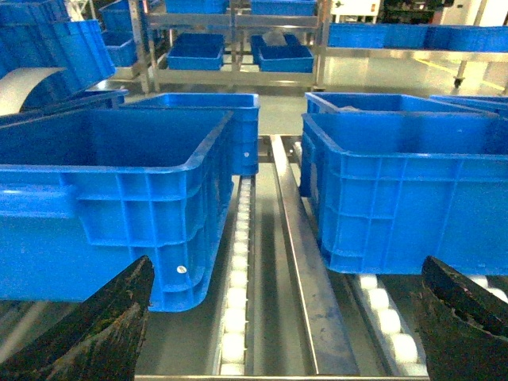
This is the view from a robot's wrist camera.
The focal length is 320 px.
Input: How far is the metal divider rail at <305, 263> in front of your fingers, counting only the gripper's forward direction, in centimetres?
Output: About 22.7 centimetres, forward only.
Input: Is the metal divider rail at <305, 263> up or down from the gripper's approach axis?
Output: You'd move down.
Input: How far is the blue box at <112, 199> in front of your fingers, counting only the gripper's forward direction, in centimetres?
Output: About 17.1 centimetres, forward only.
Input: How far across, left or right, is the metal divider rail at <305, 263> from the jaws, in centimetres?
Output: Approximately 4.9 centimetres to the right.
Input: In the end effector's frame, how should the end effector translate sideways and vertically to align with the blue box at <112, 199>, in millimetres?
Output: It's 141 millimetres to the left and 78 millimetres down.
